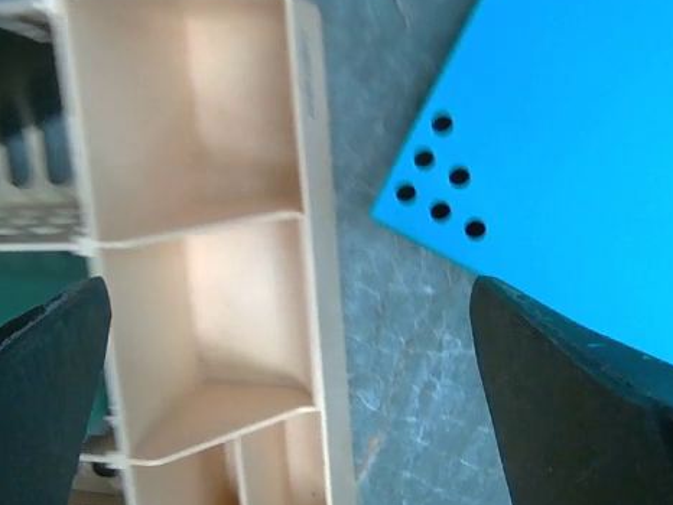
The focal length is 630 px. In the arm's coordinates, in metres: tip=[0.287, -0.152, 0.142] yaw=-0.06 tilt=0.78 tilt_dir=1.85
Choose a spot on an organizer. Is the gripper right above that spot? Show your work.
Organizer: at (187, 196)
Where the gripper would land: (377, 220)
Offset right in the picture: about -0.079 m
Offset up in the picture: about 0.008 m
Picture right, in the arm's axes = (cos(yaw), sin(yaw)) = (cos(-0.06), sin(-0.06)) = (0.998, -0.060)
Picture up, in the arm's axes = (-sin(yaw), cos(yaw)) = (0.060, 0.998)
Move = offset right * picture right + offset up * picture up = -0.079 * (0.998, -0.060) + 0.008 * (0.060, 0.998) = (-0.078, 0.013) m
New position = tip + move = (0.287, -0.152) + (-0.078, 0.013) = (0.209, -0.139) m
Distance to move = sqrt((-0.078)^2 + 0.013^2) = 0.079 m
Lined up (within 0.02 m)? 0.079 >= 0.02, so no
